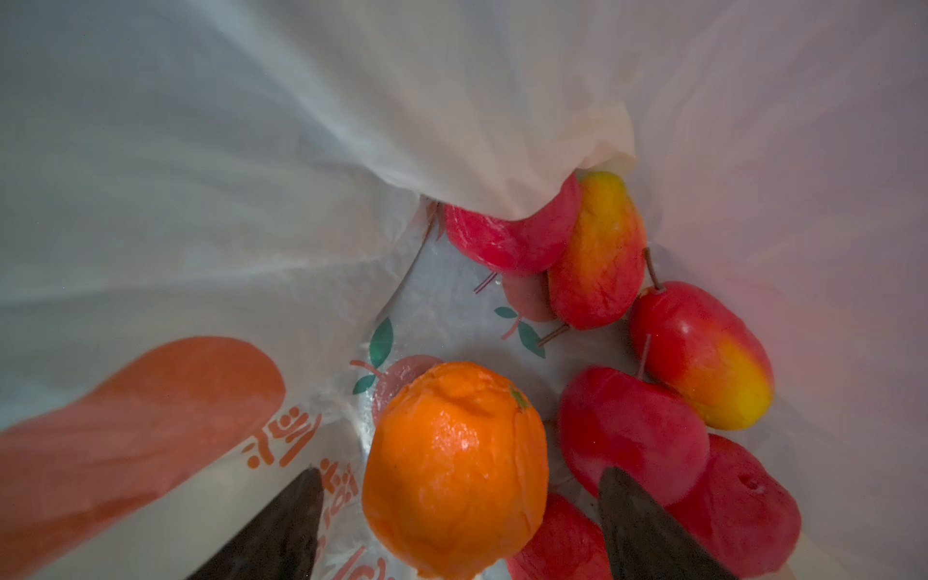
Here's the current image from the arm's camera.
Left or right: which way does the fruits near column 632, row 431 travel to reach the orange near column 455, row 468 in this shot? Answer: left
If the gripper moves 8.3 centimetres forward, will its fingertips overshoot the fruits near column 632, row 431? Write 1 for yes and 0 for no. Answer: 1
